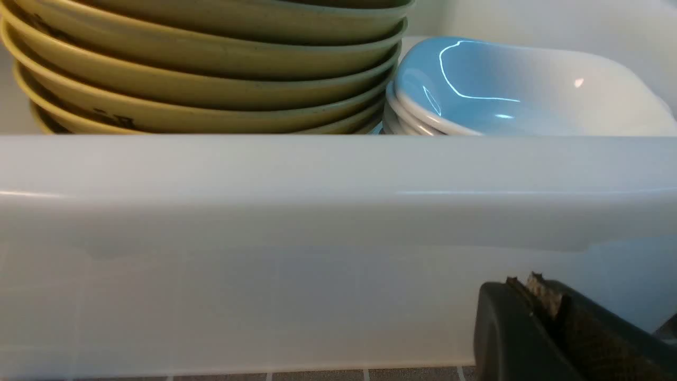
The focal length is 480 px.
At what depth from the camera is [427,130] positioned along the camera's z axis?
19.5 centimetres

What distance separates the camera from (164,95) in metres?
0.193

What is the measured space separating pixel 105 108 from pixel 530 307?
175 millimetres

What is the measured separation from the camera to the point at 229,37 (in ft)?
0.608

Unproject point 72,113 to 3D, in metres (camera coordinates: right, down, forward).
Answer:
(-0.113, -0.035, 0.203)

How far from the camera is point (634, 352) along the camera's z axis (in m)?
0.082

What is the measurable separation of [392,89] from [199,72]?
83 mm

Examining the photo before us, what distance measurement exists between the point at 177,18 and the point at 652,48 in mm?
249

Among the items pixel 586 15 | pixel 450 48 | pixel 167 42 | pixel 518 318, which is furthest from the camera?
pixel 586 15

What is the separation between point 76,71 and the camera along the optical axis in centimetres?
19.4

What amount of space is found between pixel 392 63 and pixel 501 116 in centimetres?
6.8

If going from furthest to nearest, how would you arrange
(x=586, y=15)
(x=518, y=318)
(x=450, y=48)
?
(x=586, y=15) > (x=450, y=48) > (x=518, y=318)

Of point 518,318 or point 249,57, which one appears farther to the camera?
point 249,57

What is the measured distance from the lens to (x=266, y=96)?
198 mm

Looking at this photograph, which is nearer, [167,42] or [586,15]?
[167,42]

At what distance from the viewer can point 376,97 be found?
235mm

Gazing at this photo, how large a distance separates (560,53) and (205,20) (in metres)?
0.181

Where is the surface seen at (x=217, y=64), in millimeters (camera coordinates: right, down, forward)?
(-49, -52, 190)

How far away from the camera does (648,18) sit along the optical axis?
0.272 m

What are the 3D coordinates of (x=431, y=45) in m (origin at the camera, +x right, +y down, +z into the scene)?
(0.046, -0.077, 0.244)

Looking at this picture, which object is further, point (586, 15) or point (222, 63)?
point (586, 15)

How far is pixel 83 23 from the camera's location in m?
0.184

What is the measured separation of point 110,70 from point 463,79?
16.8cm
